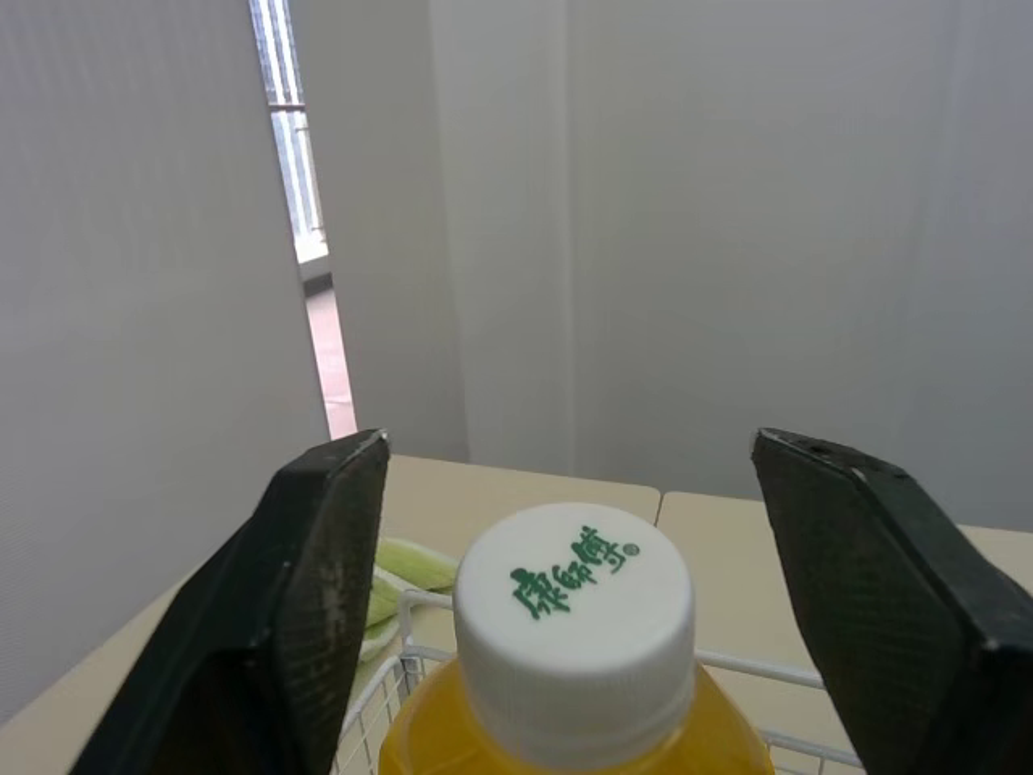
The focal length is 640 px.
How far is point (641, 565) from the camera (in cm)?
7.2
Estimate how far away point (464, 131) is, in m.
0.735
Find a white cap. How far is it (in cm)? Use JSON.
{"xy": [575, 609], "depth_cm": 7.0}
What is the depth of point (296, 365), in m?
0.793
